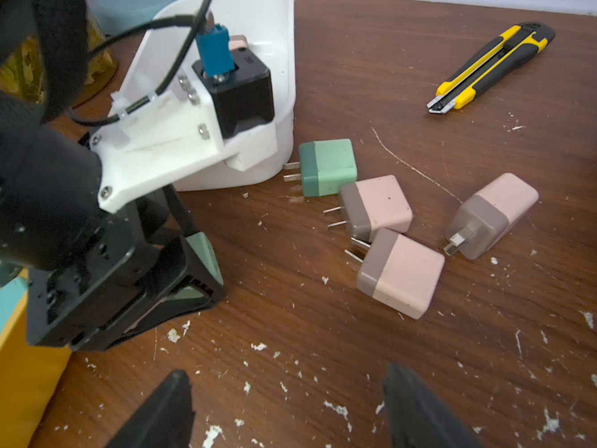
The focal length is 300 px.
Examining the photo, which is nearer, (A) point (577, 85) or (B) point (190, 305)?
(B) point (190, 305)

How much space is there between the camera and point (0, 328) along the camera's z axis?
8.01 inches

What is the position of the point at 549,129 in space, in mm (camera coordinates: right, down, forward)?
(238, -85, 304)

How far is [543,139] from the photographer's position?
0.30 m

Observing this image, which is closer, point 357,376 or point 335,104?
point 357,376

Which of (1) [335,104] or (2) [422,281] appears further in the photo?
(1) [335,104]

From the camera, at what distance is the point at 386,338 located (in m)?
0.21

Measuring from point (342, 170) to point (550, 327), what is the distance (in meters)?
0.17

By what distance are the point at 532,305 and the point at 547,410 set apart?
0.06 metres

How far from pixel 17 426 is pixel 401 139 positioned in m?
0.37

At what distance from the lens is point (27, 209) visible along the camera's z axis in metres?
0.11

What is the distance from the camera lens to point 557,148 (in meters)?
0.29

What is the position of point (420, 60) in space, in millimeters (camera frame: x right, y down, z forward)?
(152, -192, 387)

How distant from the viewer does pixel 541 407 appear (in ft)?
0.62

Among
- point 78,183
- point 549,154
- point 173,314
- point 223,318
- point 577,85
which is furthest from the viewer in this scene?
point 577,85

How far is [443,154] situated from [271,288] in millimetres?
202

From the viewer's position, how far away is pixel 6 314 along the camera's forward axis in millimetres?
209

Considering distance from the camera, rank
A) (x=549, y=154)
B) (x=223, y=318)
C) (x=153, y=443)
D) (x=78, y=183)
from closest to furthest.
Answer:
1. (x=153, y=443)
2. (x=78, y=183)
3. (x=223, y=318)
4. (x=549, y=154)

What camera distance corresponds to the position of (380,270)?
0.694ft

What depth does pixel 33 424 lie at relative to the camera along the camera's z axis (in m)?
0.19

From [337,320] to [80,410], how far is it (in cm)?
19.0

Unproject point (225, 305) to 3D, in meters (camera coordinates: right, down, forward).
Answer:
(-0.058, 0.060, 0.237)

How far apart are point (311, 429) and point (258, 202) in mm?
174
